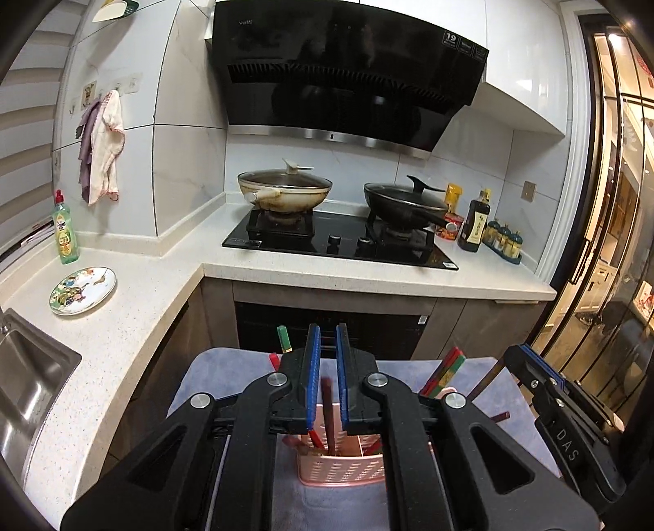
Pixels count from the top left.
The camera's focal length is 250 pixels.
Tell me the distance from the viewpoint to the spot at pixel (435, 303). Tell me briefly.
28.2in.
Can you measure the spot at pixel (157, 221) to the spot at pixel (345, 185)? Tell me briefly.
Straight line: 31.8in.
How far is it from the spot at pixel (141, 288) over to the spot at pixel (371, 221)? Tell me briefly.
Just about 33.4in.
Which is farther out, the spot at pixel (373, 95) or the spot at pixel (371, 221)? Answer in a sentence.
That would be the spot at pixel (371, 221).
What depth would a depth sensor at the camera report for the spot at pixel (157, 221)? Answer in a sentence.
It's 22.1in away.
